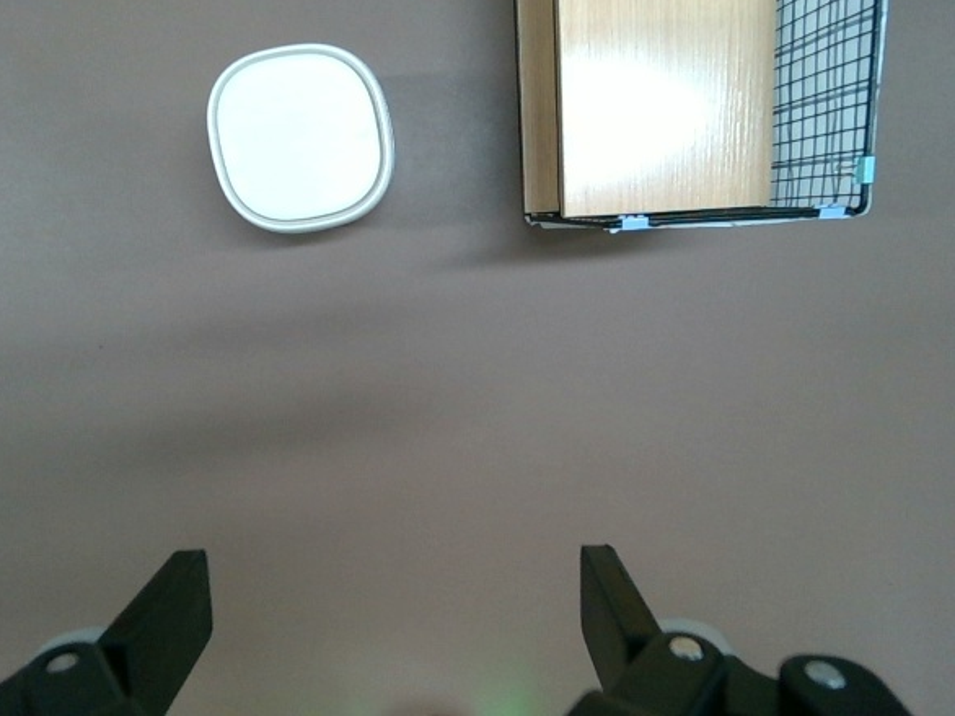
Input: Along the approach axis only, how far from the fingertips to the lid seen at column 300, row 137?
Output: The lid seen at column 300, row 137: 32.3 centimeters.
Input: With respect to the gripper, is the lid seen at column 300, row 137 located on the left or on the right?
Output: The answer is left.
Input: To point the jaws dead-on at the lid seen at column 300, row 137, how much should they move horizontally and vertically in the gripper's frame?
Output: Go 9.4 centimeters to the left and 15.0 centimeters up.
